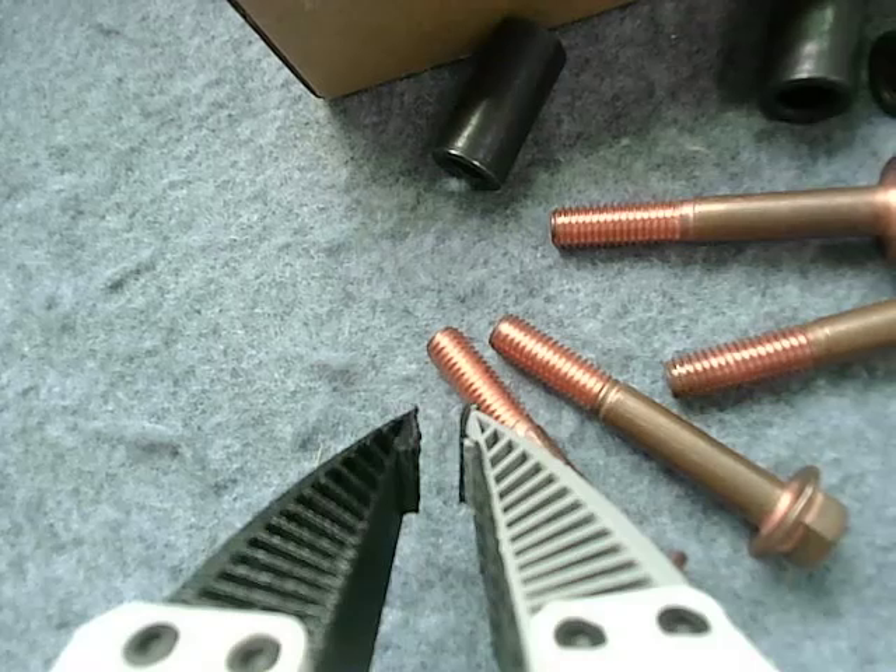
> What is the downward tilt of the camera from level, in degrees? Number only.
74
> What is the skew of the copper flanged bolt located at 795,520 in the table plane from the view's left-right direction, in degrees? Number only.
29
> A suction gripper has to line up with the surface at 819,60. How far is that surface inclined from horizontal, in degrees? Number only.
7
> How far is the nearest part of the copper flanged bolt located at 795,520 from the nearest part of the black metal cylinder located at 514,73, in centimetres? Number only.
3
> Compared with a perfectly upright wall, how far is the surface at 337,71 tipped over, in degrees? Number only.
3
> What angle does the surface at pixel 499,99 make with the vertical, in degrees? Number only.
84
